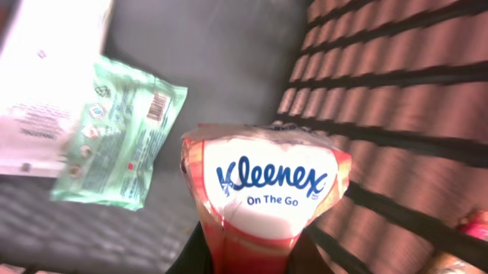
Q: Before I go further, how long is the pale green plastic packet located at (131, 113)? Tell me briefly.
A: close to 12.9 centimetres
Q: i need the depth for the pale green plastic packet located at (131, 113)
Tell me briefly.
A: About 22.6 centimetres from the camera.
